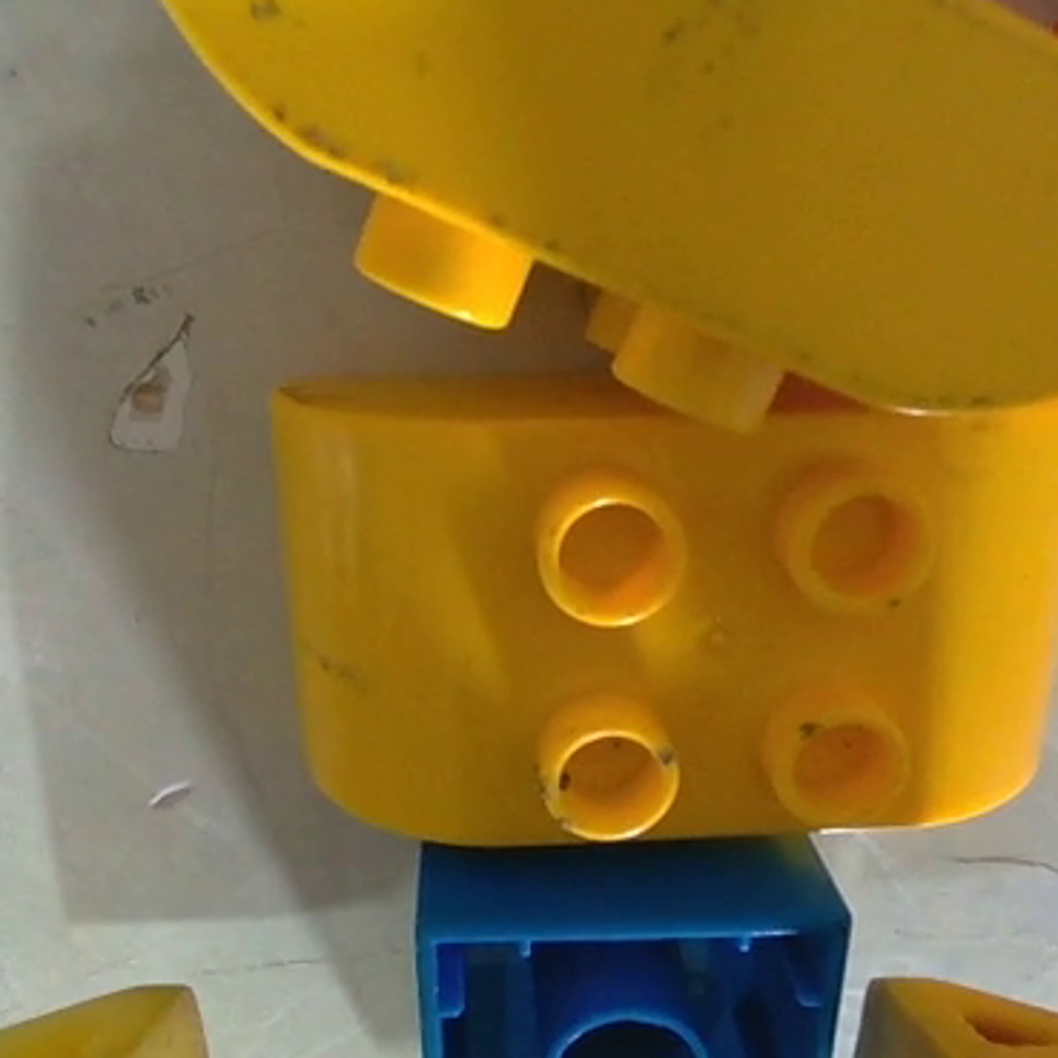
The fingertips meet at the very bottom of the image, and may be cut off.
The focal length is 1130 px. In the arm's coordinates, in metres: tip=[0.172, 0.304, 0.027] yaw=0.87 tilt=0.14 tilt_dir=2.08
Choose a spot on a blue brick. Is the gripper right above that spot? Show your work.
Blue brick: pixel (629, 1002)
Where the gripper would land: (529, 1045)
Error right in the picture ≈ 0.008 m
Error up in the picture ≈ 0.008 m
Picture right, in the arm's axes = (cos(yaw), sin(yaw)) = (cos(0.87), sin(0.87)) = (0.645, 0.764)
Picture up, in the arm's axes = (-sin(yaw), cos(yaw)) = (-0.764, 0.645)
Move = error right × picture right + error up × picture up = 0.008 × (0.645, 0.764) + 0.008 × (-0.764, 0.645) = (-0.001, 0.011) m
Target = tip + move = (0.172, 0.304) + (-0.001, 0.011) = (0.171, 0.315) m
Distance to move = √((-0.001)² + 0.011²) = 0.011 m
Lined up (within 0.02 m)? 0.011 < 0.02, so yes
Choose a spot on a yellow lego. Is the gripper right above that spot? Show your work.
Yellow lego: pixel (592, 615)
Where the gripper would land: (529, 1045)
Error right in the picture ≈ 0.004 m
Error up in the picture ≈ 0.040 m
Picture right, in the arm's axes = (cos(yaw), sin(yaw)) = (cos(0.87), sin(0.87)) = (0.645, 0.764)
Picture up, in the arm's axes = (-sin(yaw), cos(yaw)) = (-0.764, 0.645)
Move = error right × picture right + error up × picture up = 0.004 × (0.645, 0.764) + 0.040 × (-0.764, 0.645) = (-0.028, 0.029) m
Target = tip + move = (0.172, 0.304) + (-0.028, 0.029) = (0.144, 0.333) m
Distance to move = √((-0.028)² + 0.029²) = 0.040 m
Lined up (within 0.02 m)? 0.040 ≥ 0.02, so no
